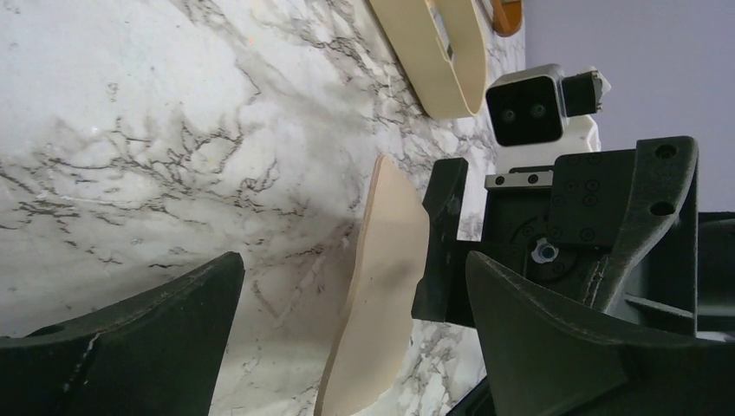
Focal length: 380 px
Q: Which has the larger distance to the camera, the surface at (275,62) or the surface at (187,354)? Answer in JSON.
A: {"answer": "surface at (275,62)"}
Q: Give me the depth of the surface at (564,34). In centimeters, please. Answer in JSON.
A: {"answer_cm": 79.5}
Q: Which has the lower depth value, the surface at (159,70) or the surface at (475,74)? Answer in JSON.
A: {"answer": "surface at (159,70)"}
